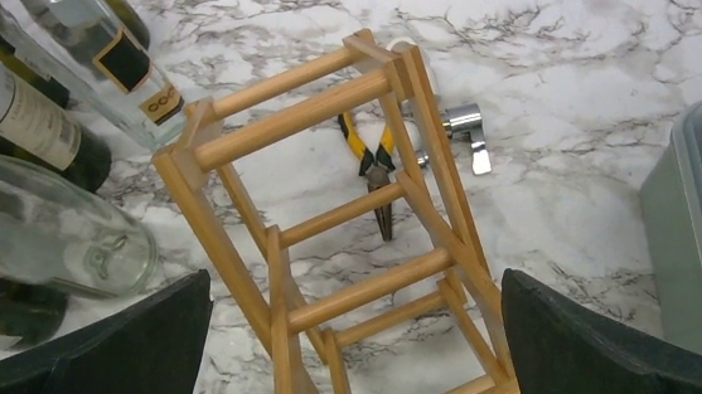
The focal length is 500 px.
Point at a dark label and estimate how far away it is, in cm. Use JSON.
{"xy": [124, 63], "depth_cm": 38.9}
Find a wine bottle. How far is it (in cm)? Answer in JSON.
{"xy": [11, 121], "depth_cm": 38.2}
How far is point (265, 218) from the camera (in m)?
0.47
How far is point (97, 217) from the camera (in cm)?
37.3
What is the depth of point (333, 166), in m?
0.48
